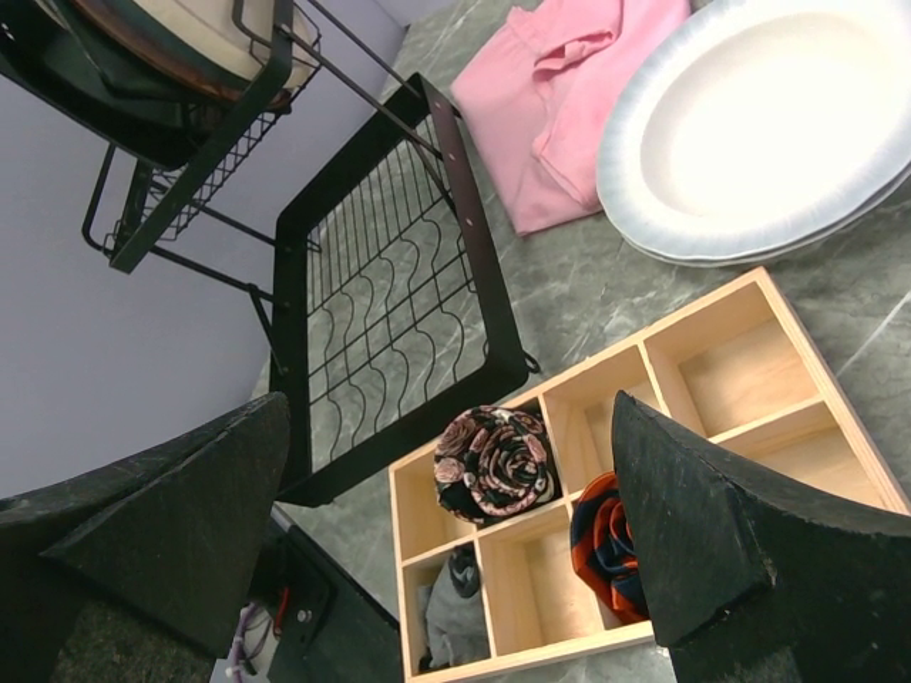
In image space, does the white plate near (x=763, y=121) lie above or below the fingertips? above
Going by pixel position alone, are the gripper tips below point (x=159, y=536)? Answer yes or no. no
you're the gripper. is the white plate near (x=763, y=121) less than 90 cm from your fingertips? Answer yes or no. yes
